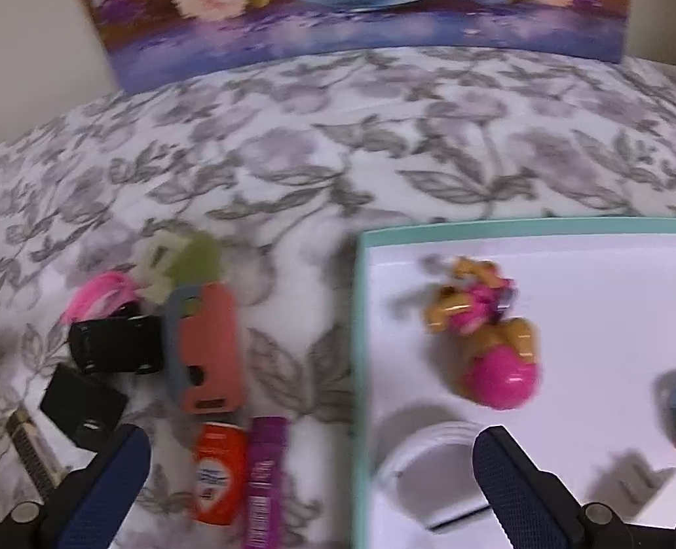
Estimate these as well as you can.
What depth would a depth sensor at the camera report for the pink ball at (488, 348)? -> 0.168 m.
In this picture, how far from the camera is the purple tube at (265, 492)? -> 0.174 m.
Give me the depth of the orange bottle at (219, 472). -> 0.175 m.
depth of the black box at (82, 407) -> 0.190 m.
What distance is pixel (476, 55) from the camera at? -> 0.351 m.
What's the distance to the black toy car at (114, 345) from the camera position? -> 0.214 m.
Please tell me the depth of pixel (55, 443) as seen from the camera. -> 0.209 m.
